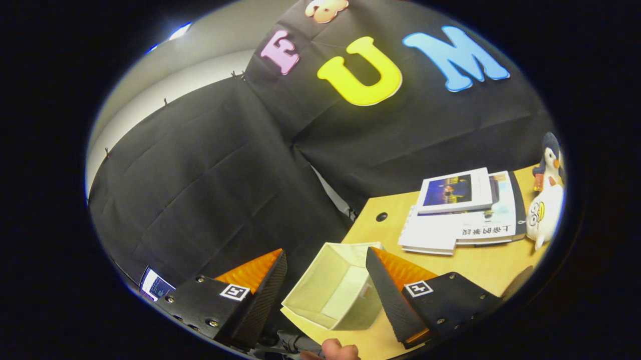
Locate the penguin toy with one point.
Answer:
(549,163)

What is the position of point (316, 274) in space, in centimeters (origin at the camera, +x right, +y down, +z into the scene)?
(-2.7, 28.3, 40.1)

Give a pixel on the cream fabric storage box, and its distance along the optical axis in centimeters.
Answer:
(335,292), 41.6 centimeters

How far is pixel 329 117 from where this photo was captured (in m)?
0.760

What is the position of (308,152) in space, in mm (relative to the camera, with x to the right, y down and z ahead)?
(-113, -250, 1019)

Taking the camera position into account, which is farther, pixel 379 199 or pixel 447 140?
pixel 379 199

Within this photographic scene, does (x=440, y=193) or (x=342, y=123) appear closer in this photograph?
(x=440, y=193)

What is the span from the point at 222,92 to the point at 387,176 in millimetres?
1294

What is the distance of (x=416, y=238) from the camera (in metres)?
0.376

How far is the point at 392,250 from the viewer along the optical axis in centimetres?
47.6

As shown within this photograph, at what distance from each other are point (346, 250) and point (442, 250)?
0.853 ft

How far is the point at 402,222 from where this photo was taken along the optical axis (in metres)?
0.563

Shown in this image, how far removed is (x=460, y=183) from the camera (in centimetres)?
37.1

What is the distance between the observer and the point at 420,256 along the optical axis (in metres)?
0.380

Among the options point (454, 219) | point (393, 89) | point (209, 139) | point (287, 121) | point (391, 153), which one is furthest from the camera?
point (287, 121)

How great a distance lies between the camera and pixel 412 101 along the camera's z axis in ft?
1.536

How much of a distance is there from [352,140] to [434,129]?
1.315 feet

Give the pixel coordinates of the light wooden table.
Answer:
(481, 267)

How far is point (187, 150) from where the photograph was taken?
67.5 cm

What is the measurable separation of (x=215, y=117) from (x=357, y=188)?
3.469 ft
